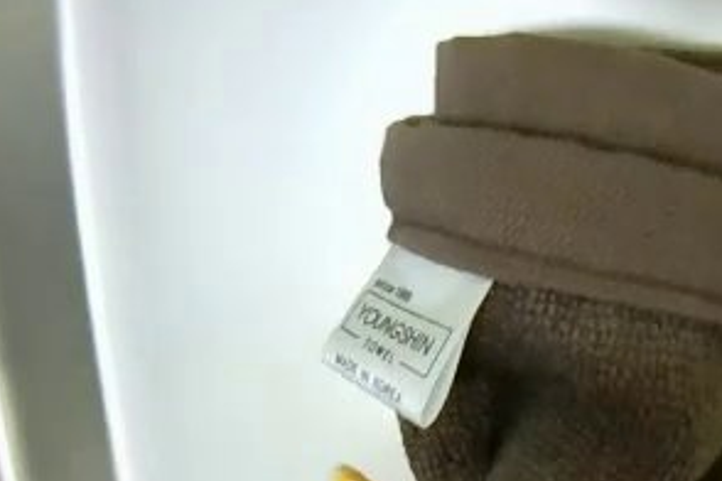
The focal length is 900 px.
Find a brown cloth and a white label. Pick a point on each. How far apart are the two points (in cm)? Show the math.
Brown cloth: at (664, 212), depth ≈ 11.0 cm
White label: at (396, 344), depth ≈ 12.4 cm
Gap in the image plane ≈ 3.8 cm
Depth gap = 12.4 - 11.0 = 1.4 cm
Straight-line distance = sqrt(gap in the image plane^2 + depth gap^2) = sqrt(3.8^2 + 1.4^2) = 4.0 cm
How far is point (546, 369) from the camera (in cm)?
11.7
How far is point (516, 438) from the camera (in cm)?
11.9
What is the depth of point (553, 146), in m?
0.12
